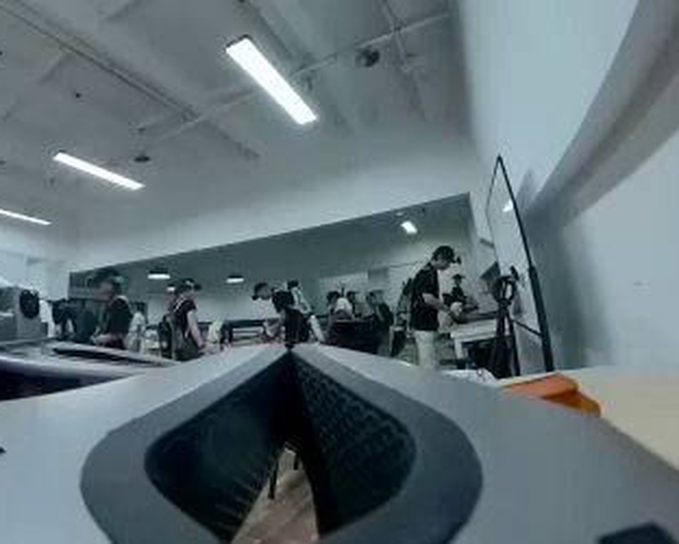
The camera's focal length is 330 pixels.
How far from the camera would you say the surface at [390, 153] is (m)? Depth: 3.86 m.
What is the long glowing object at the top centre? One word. Light
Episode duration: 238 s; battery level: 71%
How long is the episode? The episode is 238 seconds long.
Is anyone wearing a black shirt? Yes, someone is wearing a black shirt.
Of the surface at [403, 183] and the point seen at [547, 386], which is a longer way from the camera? The surface at [403, 183] is farther.
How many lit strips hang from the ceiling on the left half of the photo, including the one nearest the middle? There are three lit strips.
